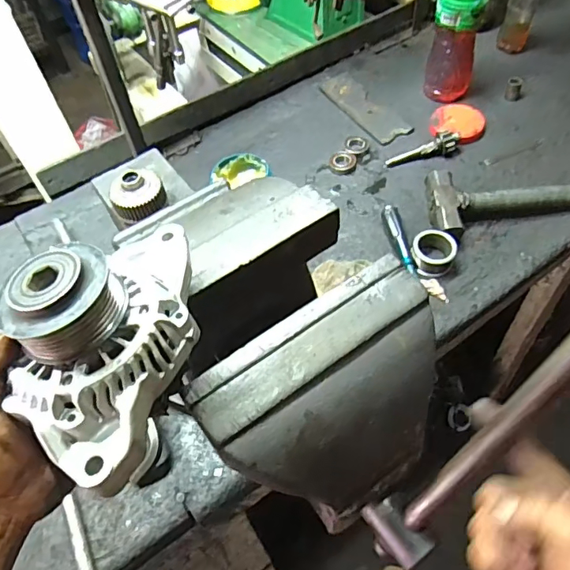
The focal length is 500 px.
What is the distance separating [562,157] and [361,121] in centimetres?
32.5

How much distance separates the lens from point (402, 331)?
0.374 m

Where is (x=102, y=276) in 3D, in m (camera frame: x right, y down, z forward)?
(-0.104, -0.005, 0.285)

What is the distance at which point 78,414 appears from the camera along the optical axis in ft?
0.940

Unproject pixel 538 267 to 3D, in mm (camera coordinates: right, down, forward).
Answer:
(348, -24, 684)

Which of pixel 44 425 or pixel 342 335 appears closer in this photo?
pixel 44 425

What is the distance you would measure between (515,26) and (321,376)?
0.826m

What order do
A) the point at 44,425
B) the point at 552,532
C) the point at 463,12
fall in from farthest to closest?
the point at 463,12, the point at 552,532, the point at 44,425

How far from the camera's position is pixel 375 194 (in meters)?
0.780

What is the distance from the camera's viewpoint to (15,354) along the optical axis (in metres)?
0.303

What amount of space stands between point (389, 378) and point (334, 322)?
0.058 m

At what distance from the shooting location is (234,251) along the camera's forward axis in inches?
16.54

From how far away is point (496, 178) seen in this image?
0.770 metres

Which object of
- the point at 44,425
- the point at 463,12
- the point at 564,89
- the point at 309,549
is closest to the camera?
the point at 44,425

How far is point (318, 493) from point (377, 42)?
0.869 meters

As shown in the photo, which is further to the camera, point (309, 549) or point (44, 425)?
point (309, 549)

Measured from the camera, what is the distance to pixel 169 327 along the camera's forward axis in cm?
31.0

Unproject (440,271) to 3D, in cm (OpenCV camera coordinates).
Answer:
(22.4, -1.9, 71.7)

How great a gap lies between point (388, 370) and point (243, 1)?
106.0 cm

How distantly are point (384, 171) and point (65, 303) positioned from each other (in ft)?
2.052

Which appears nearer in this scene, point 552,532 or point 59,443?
point 59,443

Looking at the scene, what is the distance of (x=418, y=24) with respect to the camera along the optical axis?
94.9cm

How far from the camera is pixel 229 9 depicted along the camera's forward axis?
1152 millimetres
